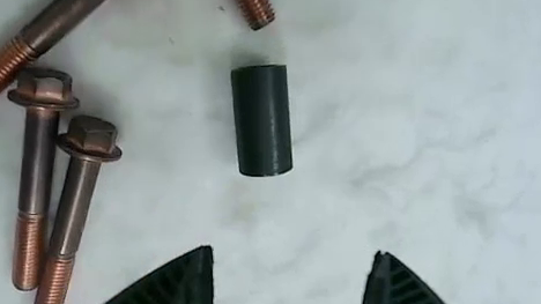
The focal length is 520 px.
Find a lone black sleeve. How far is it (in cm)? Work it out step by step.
Pixel: (262, 120)
Opposite edges: (257, 65), (267, 175)
Span in the image = sqrt((267 - 257)**2 + (175 - 65)**2) = 110 px
Real span ~ 3.4 cm
Distance = focal length * real span / span in the image = 520 * 3.4 / 110 = 16.1 cm
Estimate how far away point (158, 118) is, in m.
0.17
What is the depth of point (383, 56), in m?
0.17
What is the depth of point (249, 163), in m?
0.17
